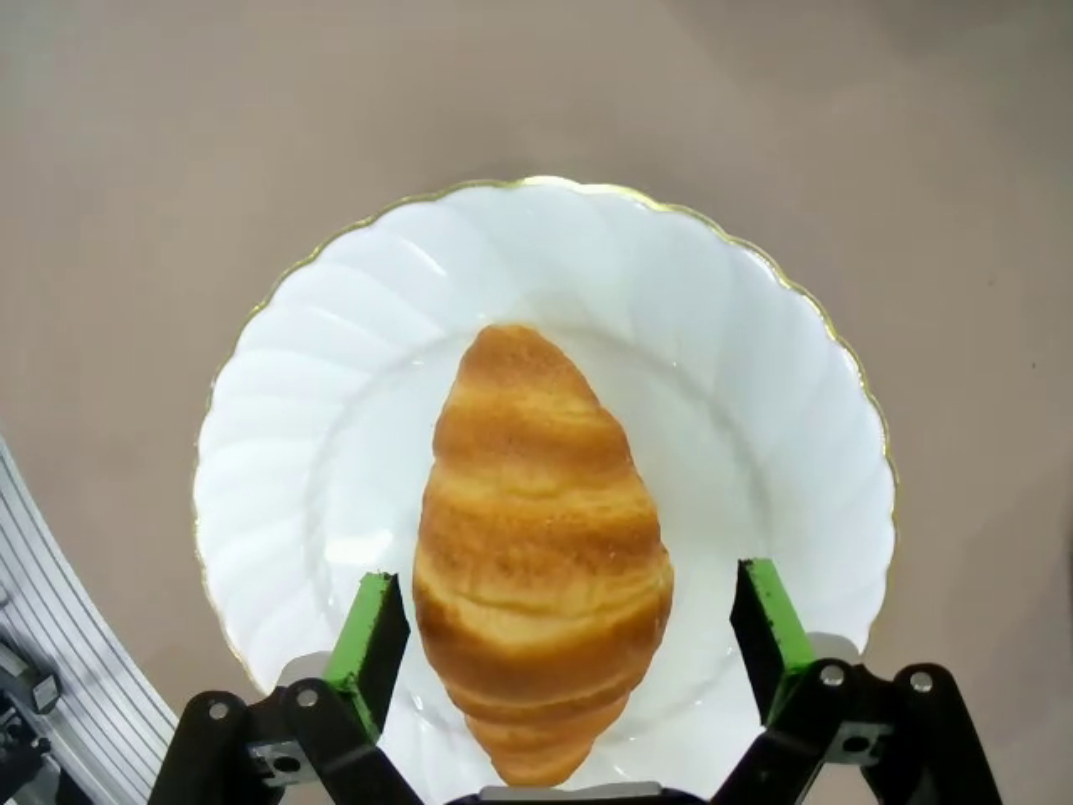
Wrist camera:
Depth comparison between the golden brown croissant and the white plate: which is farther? Out of the golden brown croissant and the white plate, the one further from the camera is the white plate.
